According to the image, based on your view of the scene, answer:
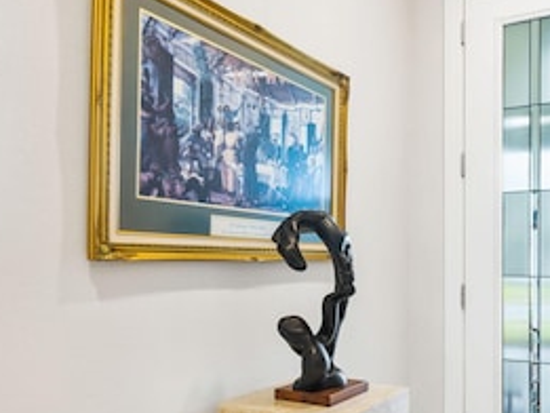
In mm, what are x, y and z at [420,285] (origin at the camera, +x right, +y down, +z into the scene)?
(716, 386, 2618)

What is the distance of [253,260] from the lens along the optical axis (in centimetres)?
176

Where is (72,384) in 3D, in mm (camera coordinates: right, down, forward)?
(-420, 394, 1297)

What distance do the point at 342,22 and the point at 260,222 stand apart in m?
1.00

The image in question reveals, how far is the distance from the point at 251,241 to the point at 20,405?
0.76 meters

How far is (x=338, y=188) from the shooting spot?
218 cm

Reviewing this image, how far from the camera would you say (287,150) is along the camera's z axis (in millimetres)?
1953

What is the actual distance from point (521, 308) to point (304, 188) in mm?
1154

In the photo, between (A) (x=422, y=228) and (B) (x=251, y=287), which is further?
(A) (x=422, y=228)

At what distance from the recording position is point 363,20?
2474mm

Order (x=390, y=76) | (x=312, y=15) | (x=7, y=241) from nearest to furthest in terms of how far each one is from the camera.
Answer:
(x=7, y=241)
(x=312, y=15)
(x=390, y=76)

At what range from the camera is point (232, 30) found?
1768mm

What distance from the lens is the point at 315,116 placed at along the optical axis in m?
2.10

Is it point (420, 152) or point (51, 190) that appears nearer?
point (51, 190)

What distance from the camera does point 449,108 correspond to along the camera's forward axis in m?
2.63

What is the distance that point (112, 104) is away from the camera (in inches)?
55.9

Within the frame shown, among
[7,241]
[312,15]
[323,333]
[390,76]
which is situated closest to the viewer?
[7,241]

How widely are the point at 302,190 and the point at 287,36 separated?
20.4 inches

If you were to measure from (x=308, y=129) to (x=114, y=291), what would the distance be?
946 millimetres

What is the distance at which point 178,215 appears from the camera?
5.07ft

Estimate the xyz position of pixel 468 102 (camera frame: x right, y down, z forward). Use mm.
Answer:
(925, -491, 2585)

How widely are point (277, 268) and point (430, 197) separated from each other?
1.10 m

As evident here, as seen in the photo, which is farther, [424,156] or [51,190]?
[424,156]
